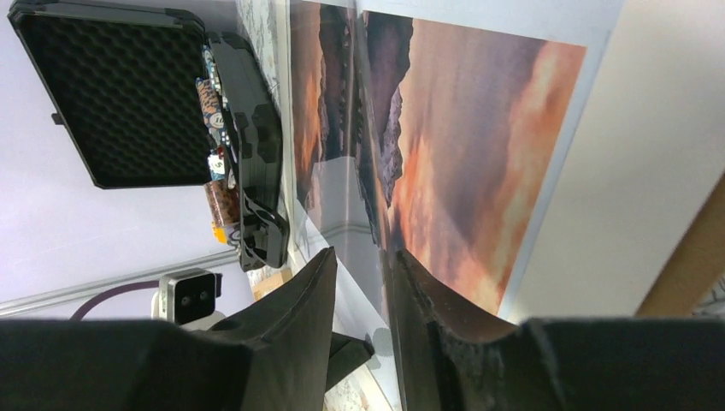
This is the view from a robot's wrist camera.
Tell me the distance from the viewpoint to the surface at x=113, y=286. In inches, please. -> The distance from the camera to the surface at x=113, y=286 is 39.1 in.
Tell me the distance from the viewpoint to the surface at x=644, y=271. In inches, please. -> The distance from the camera to the surface at x=644, y=271 is 4.2 in.
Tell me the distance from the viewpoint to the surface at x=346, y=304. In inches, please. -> The distance from the camera to the surface at x=346, y=304 is 13.4 in.
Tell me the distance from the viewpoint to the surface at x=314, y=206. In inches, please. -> The distance from the camera to the surface at x=314, y=206 is 14.7 in.
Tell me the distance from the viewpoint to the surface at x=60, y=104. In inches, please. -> The distance from the camera to the surface at x=60, y=104 is 20.4 in.
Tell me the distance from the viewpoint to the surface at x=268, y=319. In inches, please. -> The distance from the camera to the surface at x=268, y=319 is 3.0 in.
